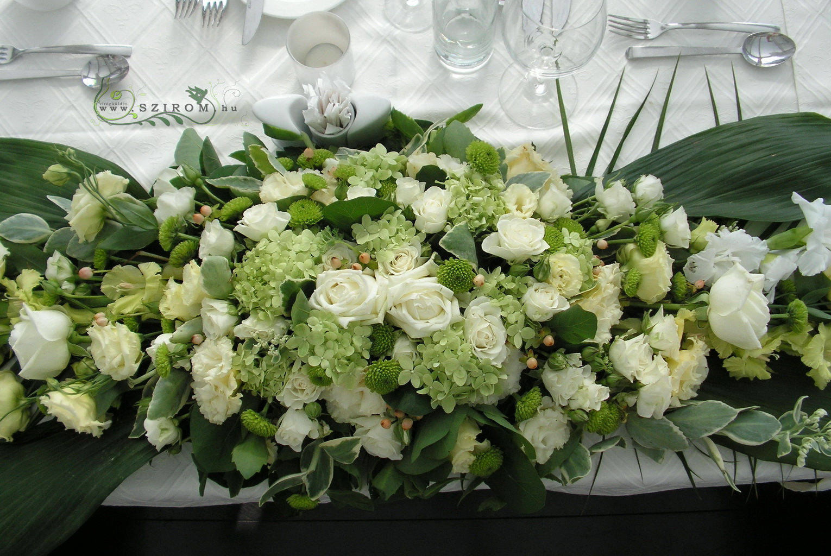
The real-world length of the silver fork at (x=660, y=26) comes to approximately 7.6 inches.
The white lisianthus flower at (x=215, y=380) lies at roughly 20.2 inches from the camera.
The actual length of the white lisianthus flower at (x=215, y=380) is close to 2.7 inches.
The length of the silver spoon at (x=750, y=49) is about 7.6 inches.
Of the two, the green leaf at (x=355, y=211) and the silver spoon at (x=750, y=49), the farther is the silver spoon.
